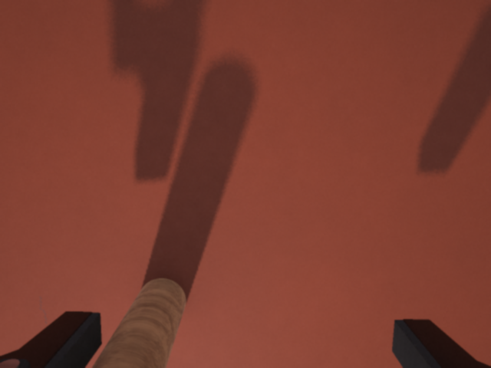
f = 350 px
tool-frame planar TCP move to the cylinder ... left: 1.2 inches / up: 0.1 inches
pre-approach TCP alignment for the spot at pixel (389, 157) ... right: 2.1 inches / up: 2.0 inches
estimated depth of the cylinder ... 4.0 inches
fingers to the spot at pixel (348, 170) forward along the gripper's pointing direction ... 1.4 inches
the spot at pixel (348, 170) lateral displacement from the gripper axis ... right: 1.5 inches
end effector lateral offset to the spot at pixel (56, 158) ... left: 2.8 inches
